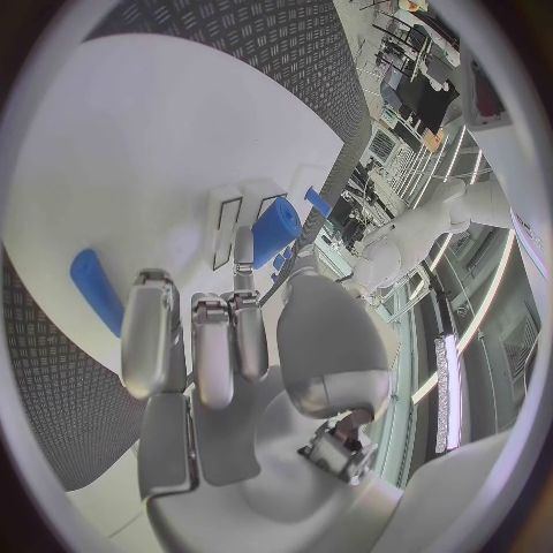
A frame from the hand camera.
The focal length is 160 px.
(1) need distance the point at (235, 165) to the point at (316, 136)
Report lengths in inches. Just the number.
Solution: 4.9
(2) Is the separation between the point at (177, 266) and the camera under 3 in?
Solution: nope
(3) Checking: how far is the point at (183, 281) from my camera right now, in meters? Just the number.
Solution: 0.121
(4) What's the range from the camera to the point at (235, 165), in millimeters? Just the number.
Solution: 96
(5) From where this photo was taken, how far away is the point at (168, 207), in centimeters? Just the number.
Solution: 7.4
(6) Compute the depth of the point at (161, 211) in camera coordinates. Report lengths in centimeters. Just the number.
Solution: 7.1
